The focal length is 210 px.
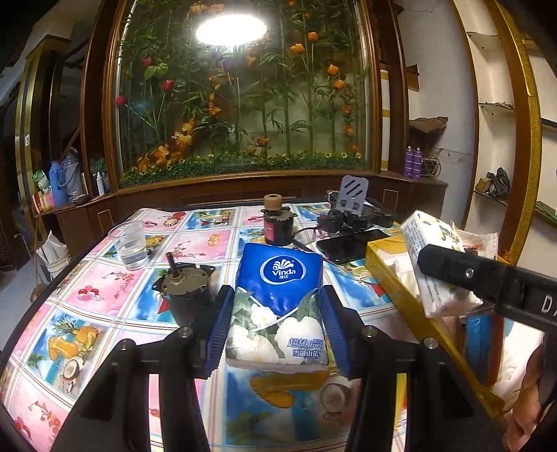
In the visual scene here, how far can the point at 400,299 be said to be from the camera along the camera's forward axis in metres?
0.229

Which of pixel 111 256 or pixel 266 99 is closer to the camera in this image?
pixel 111 256

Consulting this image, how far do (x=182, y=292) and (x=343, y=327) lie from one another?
177mm

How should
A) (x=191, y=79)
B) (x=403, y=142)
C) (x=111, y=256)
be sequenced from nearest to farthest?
1. (x=111, y=256)
2. (x=191, y=79)
3. (x=403, y=142)

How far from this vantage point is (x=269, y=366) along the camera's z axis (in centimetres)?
9.0

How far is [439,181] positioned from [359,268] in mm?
1492

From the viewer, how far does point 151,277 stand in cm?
31.2

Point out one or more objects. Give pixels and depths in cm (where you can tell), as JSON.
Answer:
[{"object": "blue Vinda tissue pack", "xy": [279, 299], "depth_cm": 10.9}, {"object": "small metal motor", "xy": [186, 292], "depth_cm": 20.2}, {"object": "clear plastic cup", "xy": [131, 244]}, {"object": "fruit-patterned tablecloth", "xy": [115, 289], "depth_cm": 27.3}]

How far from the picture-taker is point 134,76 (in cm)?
89.8

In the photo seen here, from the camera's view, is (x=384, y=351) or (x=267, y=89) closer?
(x=384, y=351)

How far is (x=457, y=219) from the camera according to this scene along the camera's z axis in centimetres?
116.4

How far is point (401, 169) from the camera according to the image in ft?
4.331

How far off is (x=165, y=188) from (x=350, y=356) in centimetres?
137.1

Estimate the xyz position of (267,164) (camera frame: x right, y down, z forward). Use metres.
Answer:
(-0.063, -0.431, 1.274)

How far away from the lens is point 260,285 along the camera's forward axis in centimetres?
11.3

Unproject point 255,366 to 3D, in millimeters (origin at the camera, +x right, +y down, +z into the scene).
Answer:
(-11, 66, 92)

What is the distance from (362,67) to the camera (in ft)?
3.516

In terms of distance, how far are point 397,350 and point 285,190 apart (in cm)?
126.6
